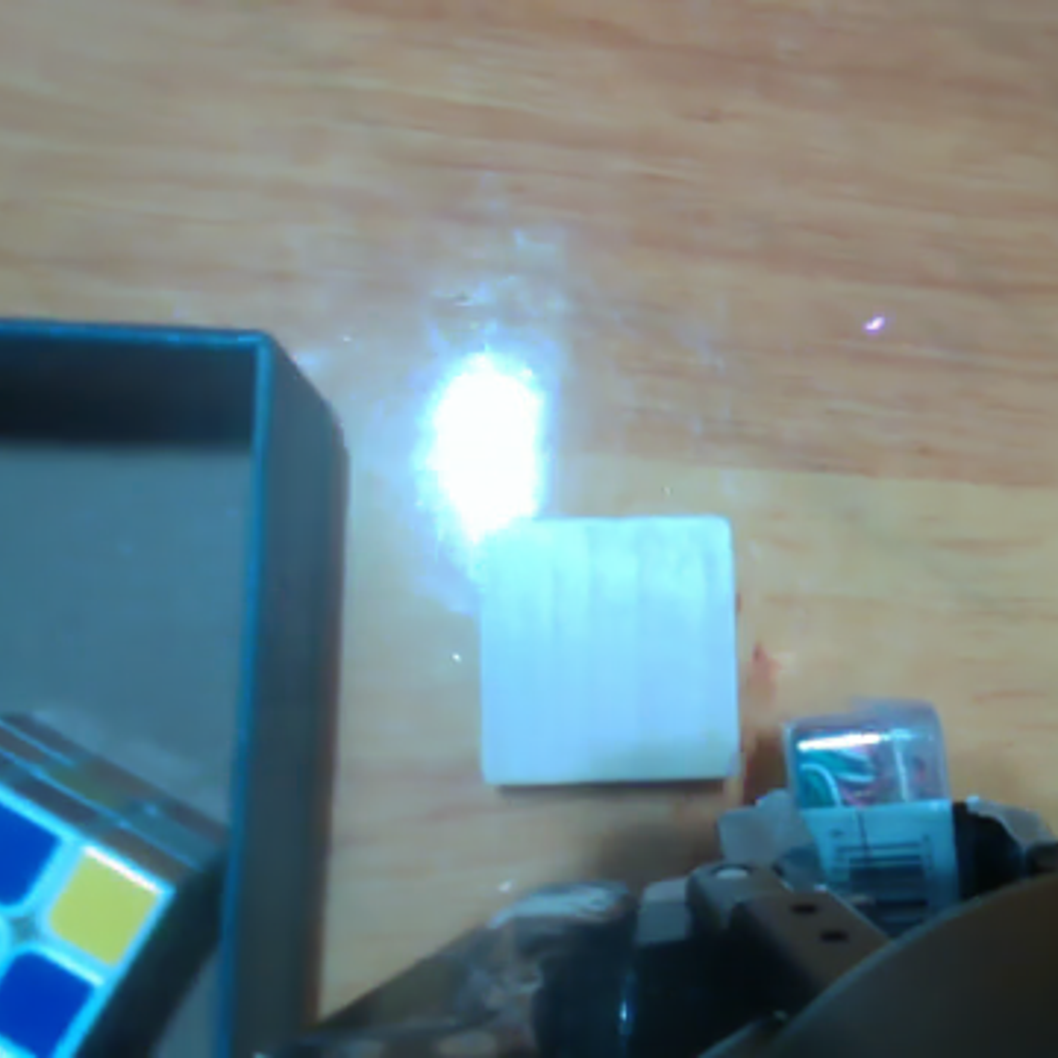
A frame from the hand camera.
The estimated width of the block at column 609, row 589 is 4.7 cm.
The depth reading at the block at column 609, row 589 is 24.9 cm.
